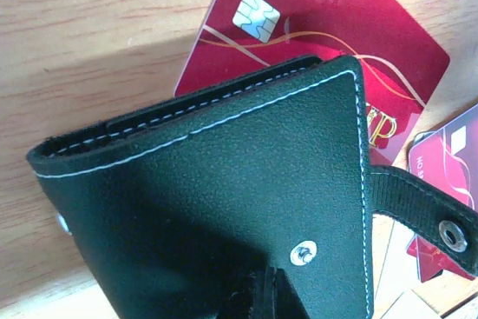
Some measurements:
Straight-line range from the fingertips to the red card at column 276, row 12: 7cm.
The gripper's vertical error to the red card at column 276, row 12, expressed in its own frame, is 7cm up.
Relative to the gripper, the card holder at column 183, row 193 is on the left.
